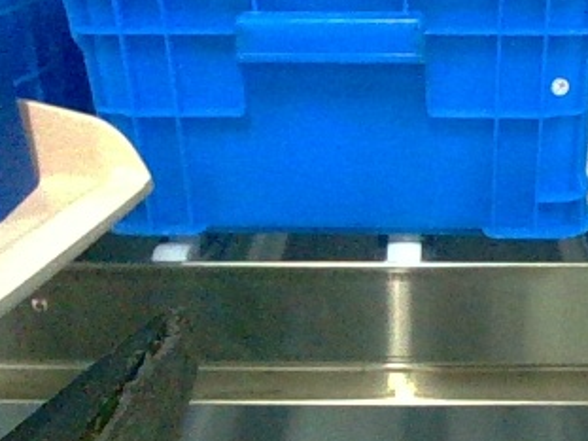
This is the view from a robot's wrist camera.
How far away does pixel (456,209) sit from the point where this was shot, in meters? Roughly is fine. 0.47 m from the camera.
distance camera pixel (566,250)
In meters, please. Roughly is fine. It's about 0.48 m away.
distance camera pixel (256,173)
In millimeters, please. The depth is 481 mm.
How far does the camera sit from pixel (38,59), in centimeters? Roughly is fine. Close to 56 cm.
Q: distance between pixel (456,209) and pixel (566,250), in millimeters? Straight line: 83 mm.
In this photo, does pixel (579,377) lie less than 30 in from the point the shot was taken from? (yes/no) Yes.
